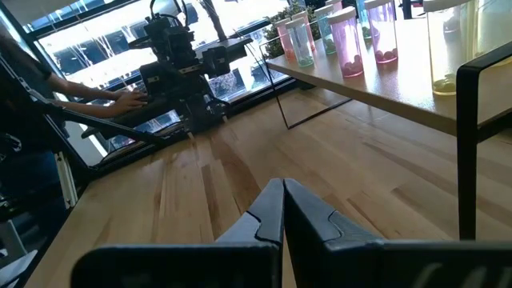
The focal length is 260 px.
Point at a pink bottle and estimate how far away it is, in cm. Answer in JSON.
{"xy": [342, 19], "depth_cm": 23.8}
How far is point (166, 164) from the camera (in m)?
0.62
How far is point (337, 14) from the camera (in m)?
0.24
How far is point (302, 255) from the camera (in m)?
0.07
